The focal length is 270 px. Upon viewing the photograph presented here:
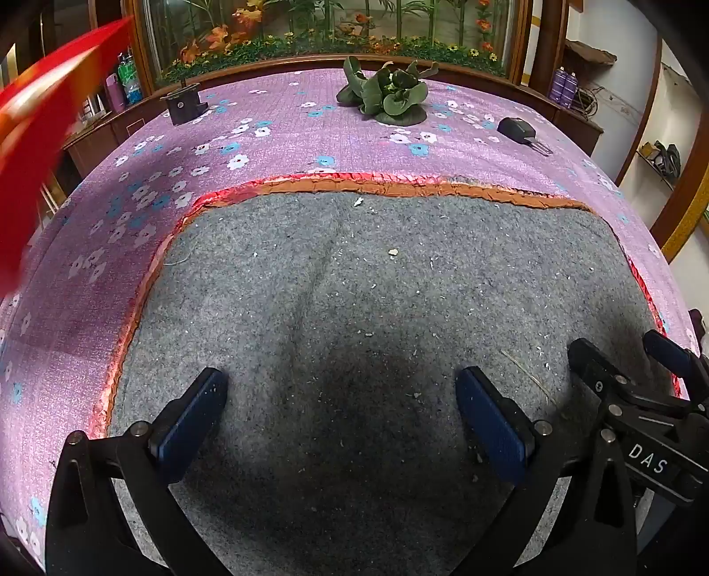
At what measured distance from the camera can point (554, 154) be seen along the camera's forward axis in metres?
0.268

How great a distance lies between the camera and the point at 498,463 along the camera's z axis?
0.063m

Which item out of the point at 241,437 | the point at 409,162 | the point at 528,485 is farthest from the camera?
the point at 409,162

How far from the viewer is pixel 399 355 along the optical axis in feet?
0.384

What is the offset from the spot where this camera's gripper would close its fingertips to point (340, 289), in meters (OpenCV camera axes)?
(0.000, -0.035, 0.006)

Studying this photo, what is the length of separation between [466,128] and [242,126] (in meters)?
0.295

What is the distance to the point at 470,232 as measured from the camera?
0.159 meters

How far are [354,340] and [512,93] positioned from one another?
1.500m

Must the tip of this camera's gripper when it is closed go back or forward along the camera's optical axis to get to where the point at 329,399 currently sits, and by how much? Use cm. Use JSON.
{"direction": "back", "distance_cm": 2.5}

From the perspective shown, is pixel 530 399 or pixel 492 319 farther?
pixel 492 319

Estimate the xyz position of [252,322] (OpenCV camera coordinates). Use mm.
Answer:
(-42, 15, 125)

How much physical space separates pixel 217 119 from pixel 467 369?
0.436m

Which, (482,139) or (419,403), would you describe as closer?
(419,403)

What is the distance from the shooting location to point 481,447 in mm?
90

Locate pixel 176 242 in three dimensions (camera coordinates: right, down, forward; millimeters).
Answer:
(-108, -31, 155)

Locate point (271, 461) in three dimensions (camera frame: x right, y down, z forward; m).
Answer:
(-0.027, 0.067, 0.090)

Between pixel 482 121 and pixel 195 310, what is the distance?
442mm

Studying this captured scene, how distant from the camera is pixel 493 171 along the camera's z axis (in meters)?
0.214

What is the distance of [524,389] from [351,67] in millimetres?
347

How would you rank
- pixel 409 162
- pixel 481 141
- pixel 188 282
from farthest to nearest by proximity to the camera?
pixel 481 141 → pixel 409 162 → pixel 188 282

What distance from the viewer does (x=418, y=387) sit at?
108mm

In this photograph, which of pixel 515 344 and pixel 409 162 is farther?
pixel 409 162

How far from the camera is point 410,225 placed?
0.530 ft

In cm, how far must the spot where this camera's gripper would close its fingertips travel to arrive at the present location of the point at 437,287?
6.3

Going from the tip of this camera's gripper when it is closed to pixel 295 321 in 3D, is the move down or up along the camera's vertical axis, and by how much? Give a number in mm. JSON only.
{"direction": "up", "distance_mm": 20}

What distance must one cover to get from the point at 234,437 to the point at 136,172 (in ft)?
1.100

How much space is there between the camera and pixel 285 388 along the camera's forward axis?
108 mm
